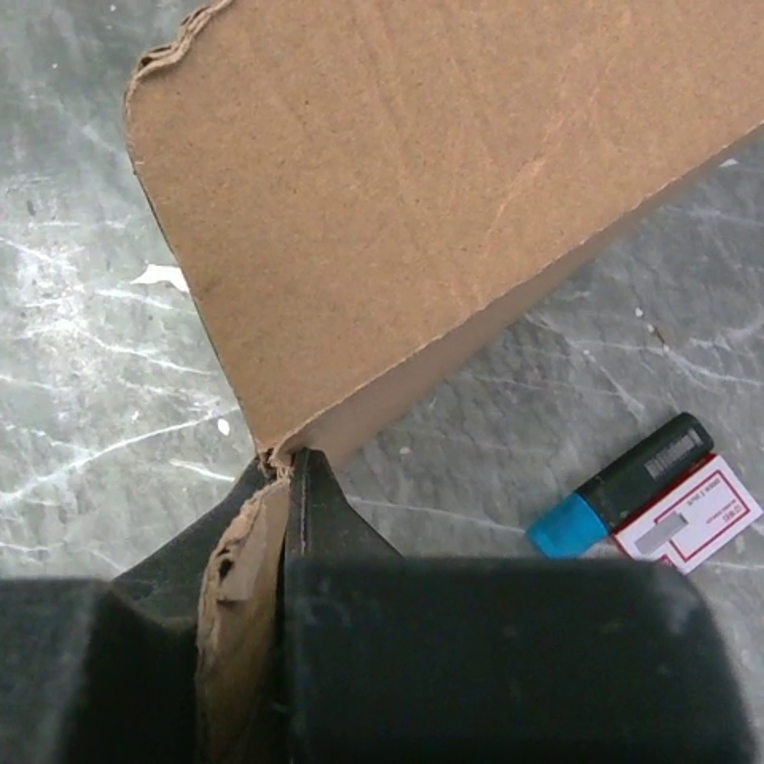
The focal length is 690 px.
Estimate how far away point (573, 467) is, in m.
0.361
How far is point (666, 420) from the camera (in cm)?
36.3
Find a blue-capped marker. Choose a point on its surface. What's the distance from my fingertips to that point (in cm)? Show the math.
Where the fingertips would meet: pixel (294, 465), depth ≈ 14.9 cm
Blue-capped marker: pixel (615, 494), depth ≈ 34.7 cm
Ahead = object depth - fingertip depth = 34.7 - 14.9 = 19.8 cm
Right of the fingertips ≈ 15.4 cm
Down from the fingertips ≈ 3.9 cm
Straight-line distance = √(ahead² + right² + down²) = √(19.8² + 15.4² + 3.9²) = 25.4 cm
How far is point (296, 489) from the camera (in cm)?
11.5
